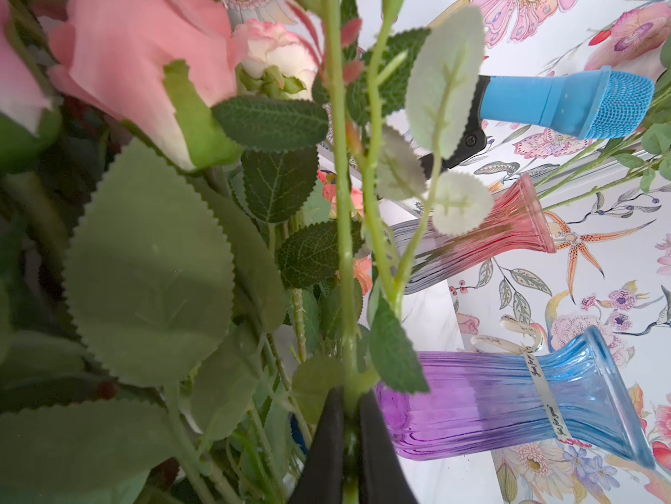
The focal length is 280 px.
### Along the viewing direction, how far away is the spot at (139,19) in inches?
3.0 in

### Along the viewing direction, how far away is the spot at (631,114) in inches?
7.4 in

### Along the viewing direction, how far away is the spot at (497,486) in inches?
21.2 in

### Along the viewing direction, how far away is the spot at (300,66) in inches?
8.3 in

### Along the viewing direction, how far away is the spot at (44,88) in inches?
3.0 in

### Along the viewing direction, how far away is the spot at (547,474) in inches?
21.8 in

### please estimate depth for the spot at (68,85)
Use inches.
3.2 in

